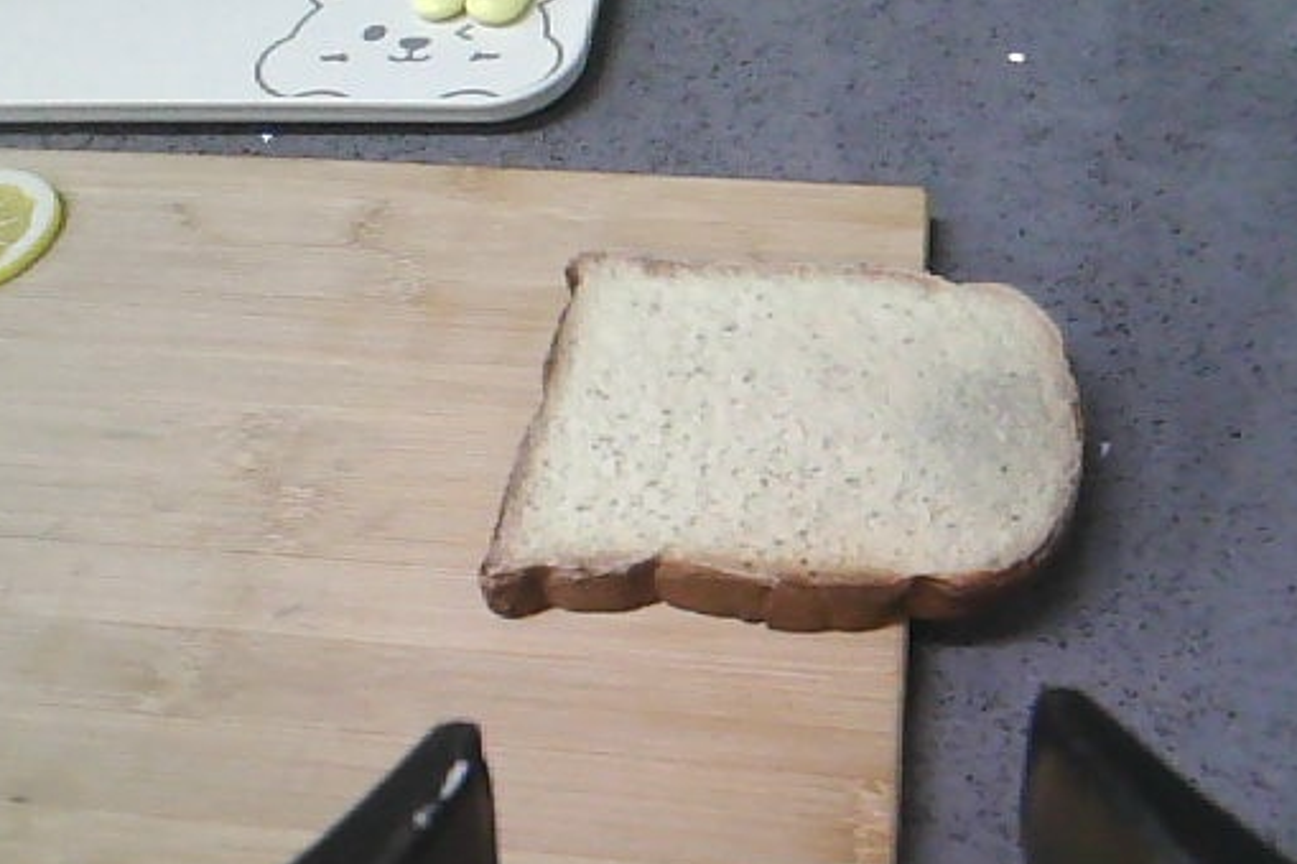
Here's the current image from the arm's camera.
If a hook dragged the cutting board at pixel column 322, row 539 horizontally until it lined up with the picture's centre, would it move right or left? right
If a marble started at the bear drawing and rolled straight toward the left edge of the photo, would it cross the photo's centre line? no
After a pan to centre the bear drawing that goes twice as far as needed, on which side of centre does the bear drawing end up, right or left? right
